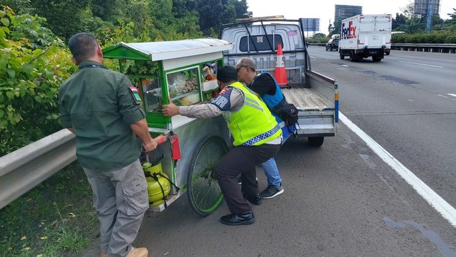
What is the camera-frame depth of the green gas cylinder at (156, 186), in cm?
338.3
